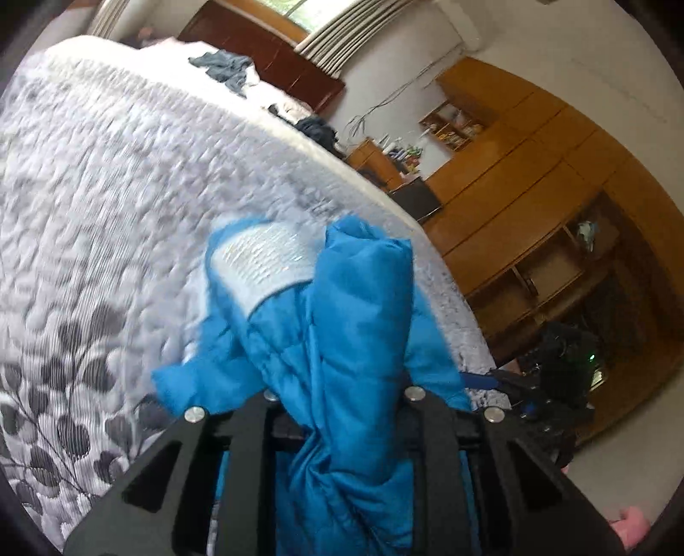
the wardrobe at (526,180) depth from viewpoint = 161 centimetres
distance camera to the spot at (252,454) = 6 centimetres
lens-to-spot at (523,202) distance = 162 centimetres
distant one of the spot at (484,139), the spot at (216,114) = the spot at (484,139)
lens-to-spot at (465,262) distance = 189 centimetres
